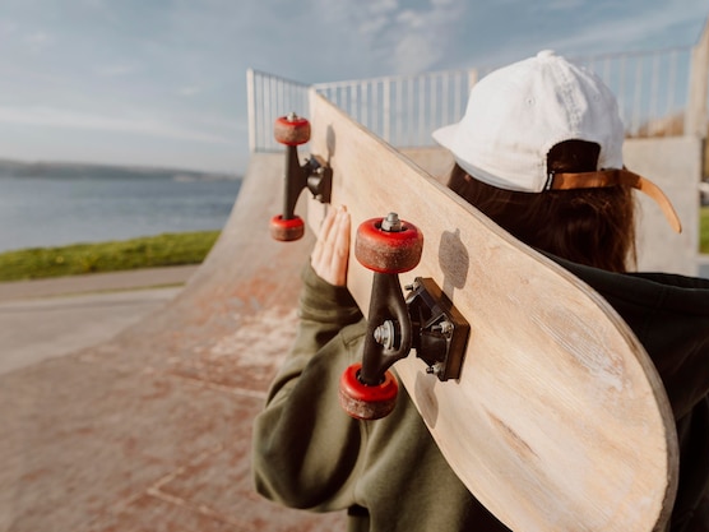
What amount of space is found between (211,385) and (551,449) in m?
3.03

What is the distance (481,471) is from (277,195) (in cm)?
548

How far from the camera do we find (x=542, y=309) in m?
0.68

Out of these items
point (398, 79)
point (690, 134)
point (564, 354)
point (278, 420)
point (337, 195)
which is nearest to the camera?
point (564, 354)

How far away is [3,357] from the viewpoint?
4345mm

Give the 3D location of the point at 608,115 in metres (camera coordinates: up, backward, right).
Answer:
(0.31, -1.05, 0.52)

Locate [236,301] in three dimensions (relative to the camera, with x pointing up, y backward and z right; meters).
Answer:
(-0.33, -4.74, -1.10)

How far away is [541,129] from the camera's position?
1.00 metres

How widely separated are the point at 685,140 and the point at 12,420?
19.8 ft

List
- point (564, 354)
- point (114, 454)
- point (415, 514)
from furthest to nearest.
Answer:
point (114, 454) > point (415, 514) > point (564, 354)

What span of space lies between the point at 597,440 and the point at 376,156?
32.2 inches

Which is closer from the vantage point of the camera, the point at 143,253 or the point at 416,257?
the point at 416,257

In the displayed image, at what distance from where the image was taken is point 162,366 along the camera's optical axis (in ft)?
12.3

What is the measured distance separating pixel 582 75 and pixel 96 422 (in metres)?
3.04

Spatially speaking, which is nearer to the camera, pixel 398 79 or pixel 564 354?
pixel 564 354

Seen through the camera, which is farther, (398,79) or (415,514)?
(398,79)

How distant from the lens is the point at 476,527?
3.00 ft

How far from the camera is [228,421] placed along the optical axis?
2936mm

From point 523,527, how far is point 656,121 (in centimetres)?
688

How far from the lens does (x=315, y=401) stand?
115cm

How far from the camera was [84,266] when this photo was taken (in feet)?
34.9

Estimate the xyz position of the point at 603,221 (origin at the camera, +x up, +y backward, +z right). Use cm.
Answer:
(9, -104, 51)

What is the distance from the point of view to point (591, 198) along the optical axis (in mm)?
1032
